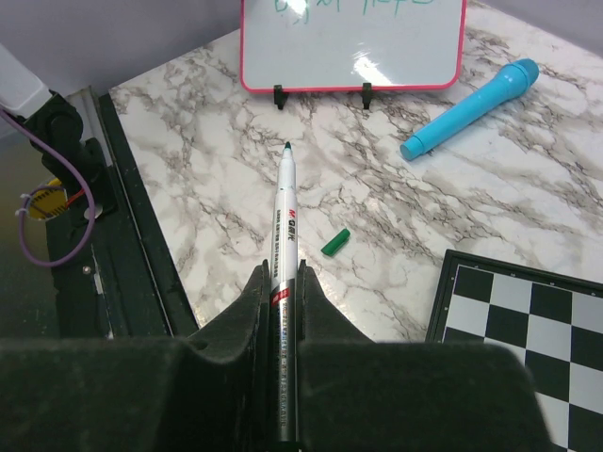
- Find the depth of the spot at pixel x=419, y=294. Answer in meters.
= 0.407
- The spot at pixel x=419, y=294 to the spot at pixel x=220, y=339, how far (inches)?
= 14.3
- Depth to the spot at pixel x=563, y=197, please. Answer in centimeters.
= 44.1
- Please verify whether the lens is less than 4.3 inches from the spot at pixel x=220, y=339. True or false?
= True.
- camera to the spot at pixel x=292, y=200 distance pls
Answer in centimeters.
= 15.5
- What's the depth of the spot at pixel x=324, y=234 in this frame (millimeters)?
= 473
